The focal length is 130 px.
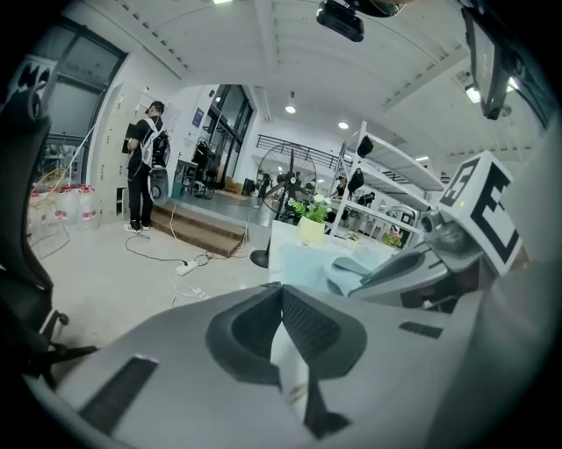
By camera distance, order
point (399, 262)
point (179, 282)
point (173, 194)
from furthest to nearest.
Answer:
point (173, 194) → point (179, 282) → point (399, 262)

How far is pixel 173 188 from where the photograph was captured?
2.144 metres

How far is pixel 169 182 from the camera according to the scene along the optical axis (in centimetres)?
200.3

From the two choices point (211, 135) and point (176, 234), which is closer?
point (176, 234)

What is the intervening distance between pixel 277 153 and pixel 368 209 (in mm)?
1197

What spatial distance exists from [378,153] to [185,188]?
4.124 meters

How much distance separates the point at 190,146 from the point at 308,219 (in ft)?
11.768

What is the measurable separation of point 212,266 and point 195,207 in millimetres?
1367

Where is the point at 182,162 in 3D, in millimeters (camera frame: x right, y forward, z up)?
(-2083, 2312, 1251)

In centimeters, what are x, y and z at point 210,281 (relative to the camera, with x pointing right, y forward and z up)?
(-62.4, 104.7, -54.6)

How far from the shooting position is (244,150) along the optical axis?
5.815m

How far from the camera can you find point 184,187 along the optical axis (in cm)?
280.4

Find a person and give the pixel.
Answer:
[146, 161]

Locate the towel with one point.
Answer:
[316,262]

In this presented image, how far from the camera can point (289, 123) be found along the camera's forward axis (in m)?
6.168

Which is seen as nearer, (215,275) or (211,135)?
(215,275)

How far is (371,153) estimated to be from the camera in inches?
62.16

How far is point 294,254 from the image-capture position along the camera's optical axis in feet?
1.028

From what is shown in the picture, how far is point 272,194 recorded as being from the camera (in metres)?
1.381
